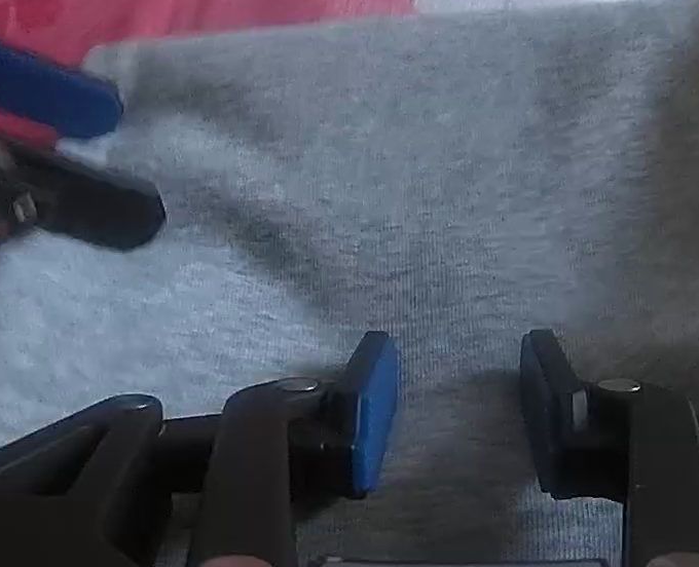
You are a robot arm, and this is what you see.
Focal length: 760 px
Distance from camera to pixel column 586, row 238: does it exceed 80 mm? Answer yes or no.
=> Yes.
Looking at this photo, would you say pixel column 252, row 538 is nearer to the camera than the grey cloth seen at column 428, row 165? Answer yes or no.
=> Yes.
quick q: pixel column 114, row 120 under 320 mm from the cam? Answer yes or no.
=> Yes.
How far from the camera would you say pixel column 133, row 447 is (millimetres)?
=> 87 mm.
